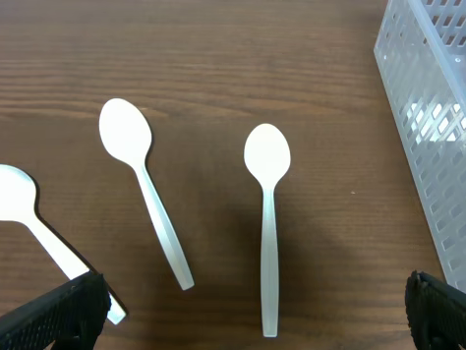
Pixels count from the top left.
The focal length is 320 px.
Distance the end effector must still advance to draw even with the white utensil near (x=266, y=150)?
Around 174mm forward.
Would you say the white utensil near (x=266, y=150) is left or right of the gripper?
That's right.
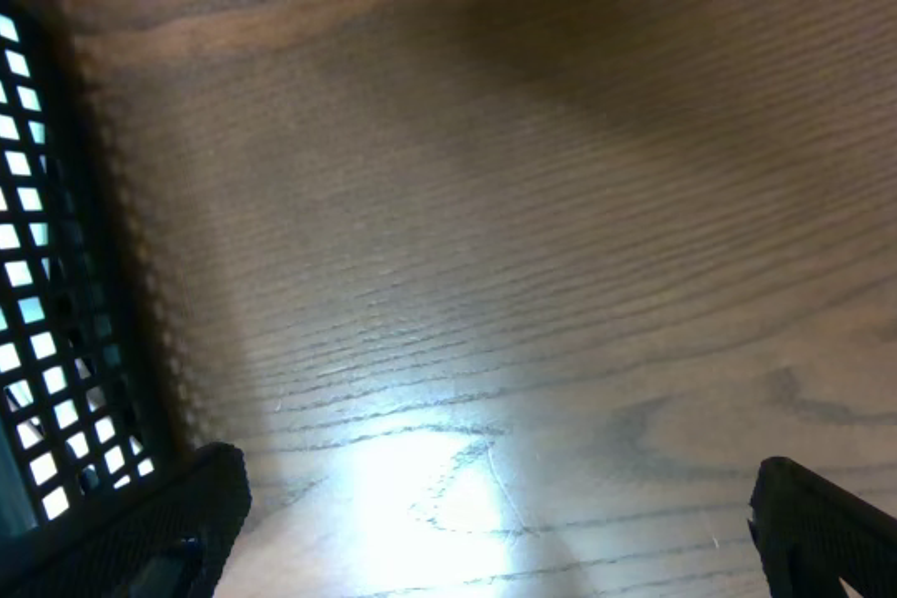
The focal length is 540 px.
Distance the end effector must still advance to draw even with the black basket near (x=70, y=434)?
Around 71mm forward.
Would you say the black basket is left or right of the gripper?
That's left.
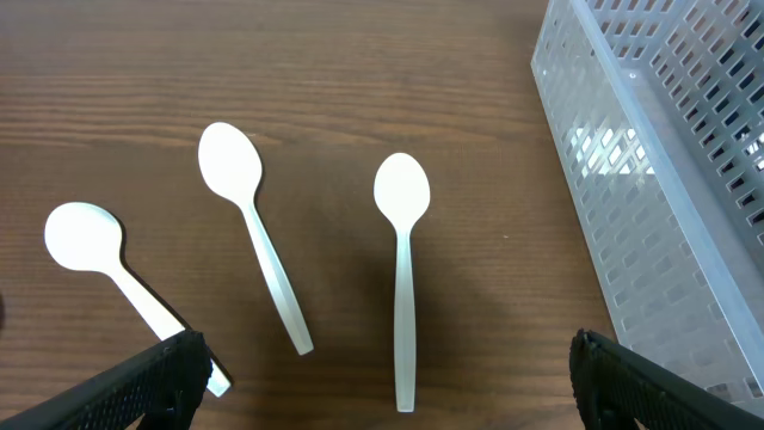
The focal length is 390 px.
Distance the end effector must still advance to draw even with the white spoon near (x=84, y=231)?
Around 135mm forward.
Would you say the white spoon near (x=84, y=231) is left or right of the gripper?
That's left.
